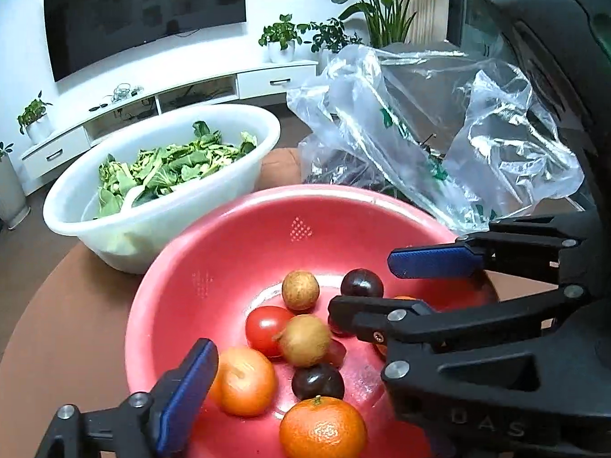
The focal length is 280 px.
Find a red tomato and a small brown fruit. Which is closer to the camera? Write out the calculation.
Red tomato: pixel (266, 321), depth ≈ 15.3 cm
Small brown fruit: pixel (301, 289), depth ≈ 17.6 cm
Compare the depths: 15.3 < 17.6
Closer to the camera: red tomato
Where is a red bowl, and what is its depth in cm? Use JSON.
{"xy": [228, 266], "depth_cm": 18.1}
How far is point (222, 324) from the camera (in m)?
0.173
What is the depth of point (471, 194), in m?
0.186
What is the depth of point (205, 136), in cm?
27.5
